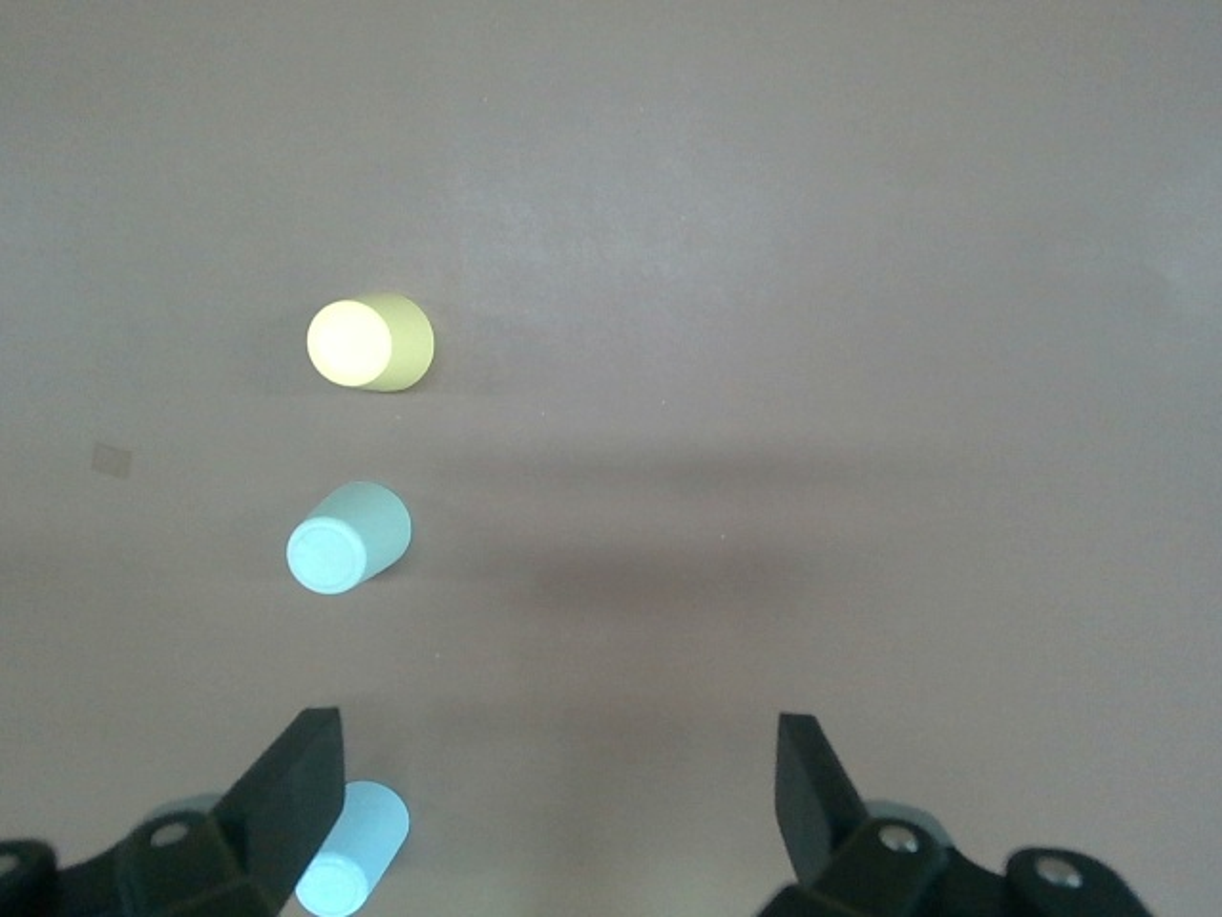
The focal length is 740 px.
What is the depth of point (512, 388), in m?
0.576
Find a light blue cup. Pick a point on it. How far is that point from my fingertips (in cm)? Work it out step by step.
Where the fingertips would meet: at (567, 730), depth ≈ 16.4 cm
Light blue cup: at (358, 530), depth ≈ 51.6 cm
Ahead = object depth − fingertip depth = 51.6 − 16.4 = 35.2 cm
Right of the fingertips ≈ -16.9 cm
Down from the fingertips ≈ -1.2 cm
Straight-line distance = √(ahead² + right² + down²) = √(35.2² + (-16.9)² + (-1.2)²) = 39.1 cm
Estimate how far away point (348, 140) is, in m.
0.544
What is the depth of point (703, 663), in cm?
61.2
